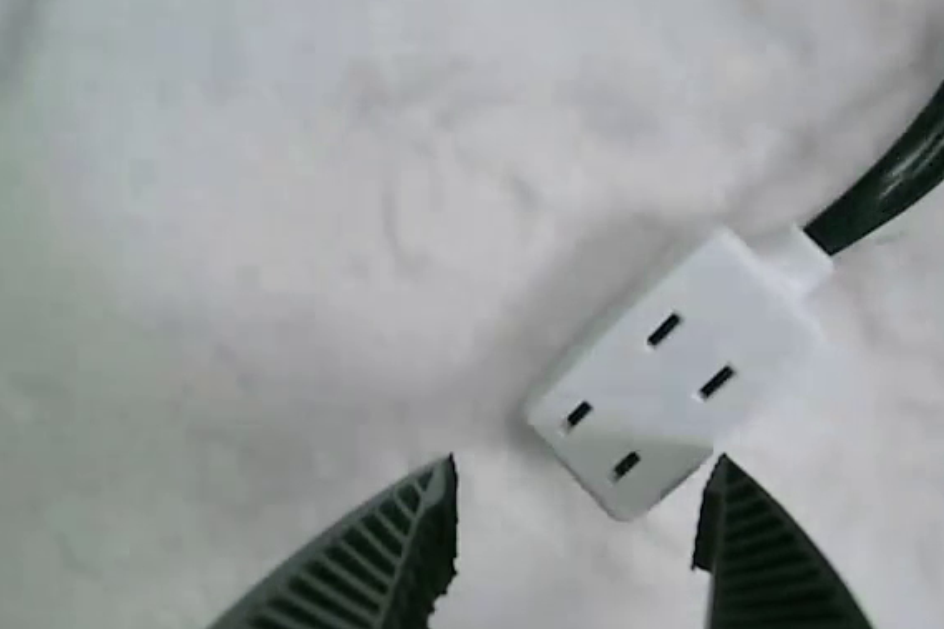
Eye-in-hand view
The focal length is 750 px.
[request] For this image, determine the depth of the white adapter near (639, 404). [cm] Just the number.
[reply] 13.9
